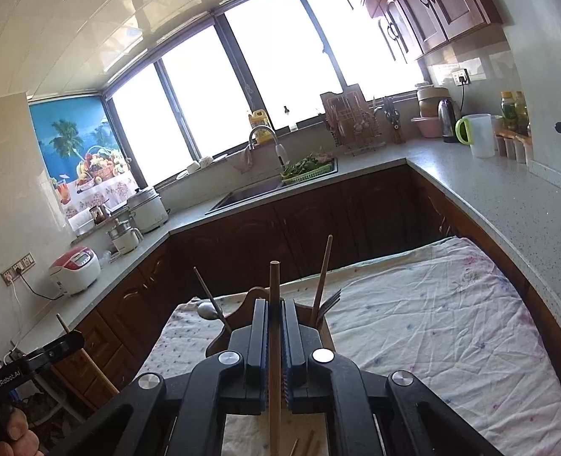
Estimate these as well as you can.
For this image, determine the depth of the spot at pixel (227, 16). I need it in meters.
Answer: Approx. 1.54 metres.
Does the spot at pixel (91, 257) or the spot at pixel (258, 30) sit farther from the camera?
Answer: The spot at pixel (258, 30).
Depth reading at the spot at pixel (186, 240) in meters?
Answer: Approx. 1.54 metres.
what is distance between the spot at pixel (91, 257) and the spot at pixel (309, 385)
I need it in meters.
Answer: Approx. 1.49 metres.
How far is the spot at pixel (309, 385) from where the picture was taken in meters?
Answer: Approx. 0.07 metres.
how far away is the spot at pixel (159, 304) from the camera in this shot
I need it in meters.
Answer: Approx. 1.30 metres.
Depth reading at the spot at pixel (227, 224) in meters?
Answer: Approx. 1.43 metres.
